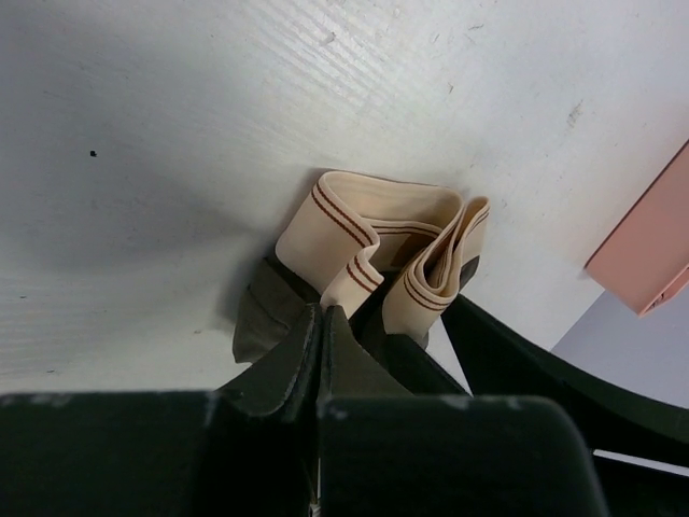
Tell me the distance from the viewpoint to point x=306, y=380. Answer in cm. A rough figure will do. 8
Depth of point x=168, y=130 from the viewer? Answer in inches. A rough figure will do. 5
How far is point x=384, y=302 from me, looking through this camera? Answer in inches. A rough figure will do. 8
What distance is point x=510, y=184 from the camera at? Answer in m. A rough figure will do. 0.27
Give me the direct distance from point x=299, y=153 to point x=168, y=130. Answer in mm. 47
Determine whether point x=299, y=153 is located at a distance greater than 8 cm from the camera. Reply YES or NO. YES
